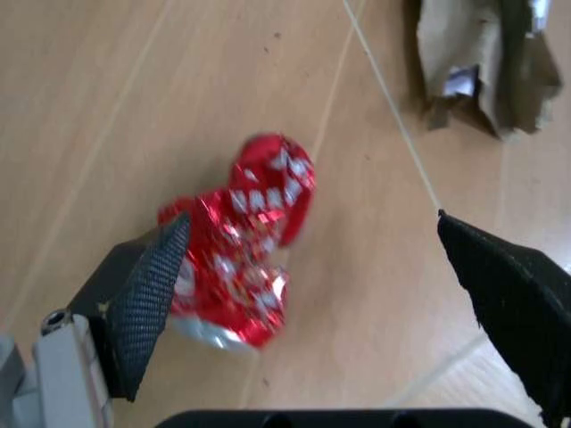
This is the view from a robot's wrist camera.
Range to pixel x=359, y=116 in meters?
0.266 meters.
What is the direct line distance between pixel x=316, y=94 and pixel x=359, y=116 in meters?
0.043 meters.
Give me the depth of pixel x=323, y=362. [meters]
0.230 meters.
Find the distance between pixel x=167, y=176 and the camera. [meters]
0.243 meters.
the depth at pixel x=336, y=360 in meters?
0.231 meters.
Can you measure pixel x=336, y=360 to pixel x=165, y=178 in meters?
0.179 meters.
